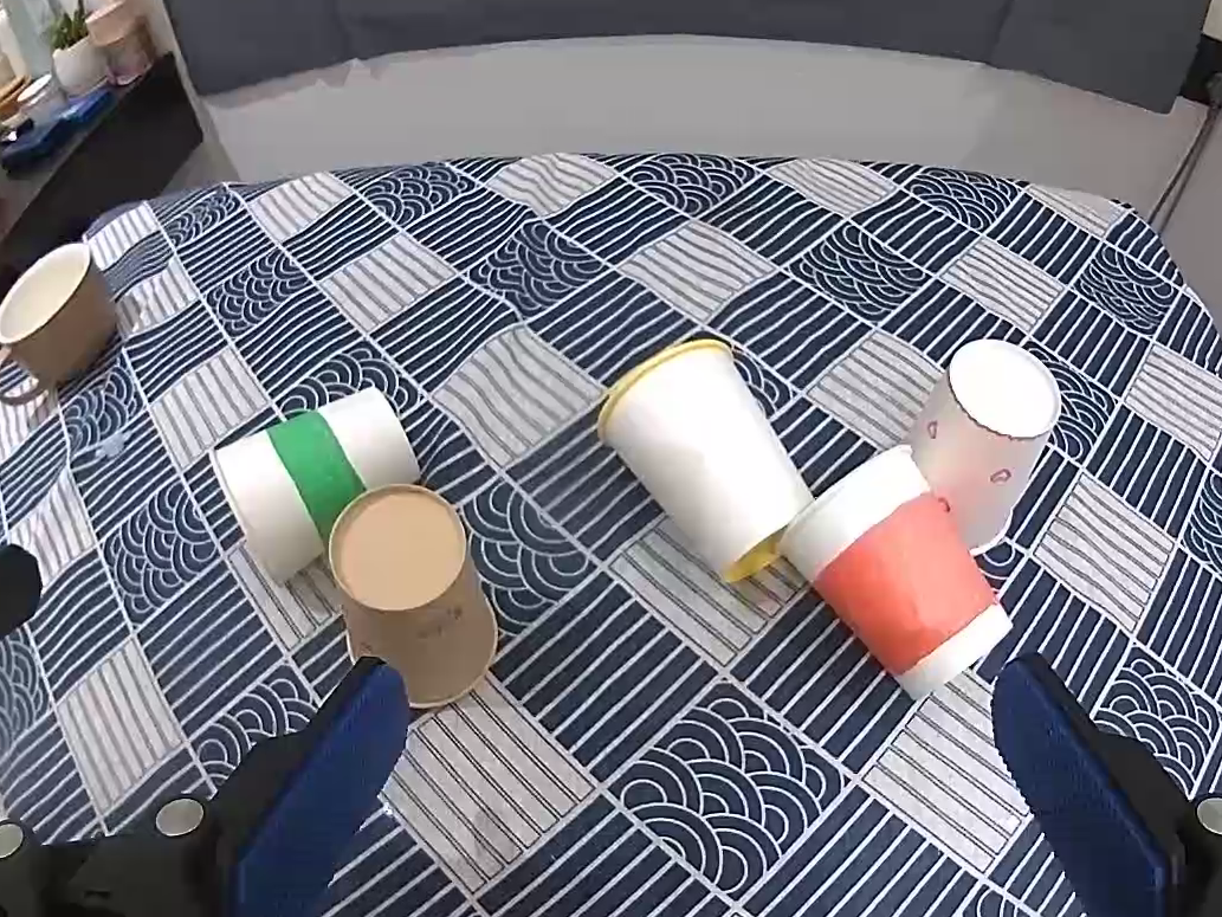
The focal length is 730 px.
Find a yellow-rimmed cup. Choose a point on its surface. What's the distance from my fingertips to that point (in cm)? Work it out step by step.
Where the fingertips would meet: pixel (696, 653), depth: about 12.9 cm
Yellow-rimmed cup: pixel (704, 460), depth: about 30.1 cm
Forward = object depth - fingertip depth = 30.1 - 12.9 = 17.2 cm
Right of the fingertips: about 0.5 cm
Down from the fingertips: about -3.4 cm
Total distance = sqrt(forward^2 + right^2 + down^2) = sqrt(17.2^2 + 0.5^2 + (-3.4)^2) = 17.5 cm
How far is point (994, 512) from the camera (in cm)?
31.4
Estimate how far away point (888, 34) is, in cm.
62.7
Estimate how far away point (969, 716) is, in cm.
29.3
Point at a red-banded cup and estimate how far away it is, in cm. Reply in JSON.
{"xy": [898, 589], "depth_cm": 27.0}
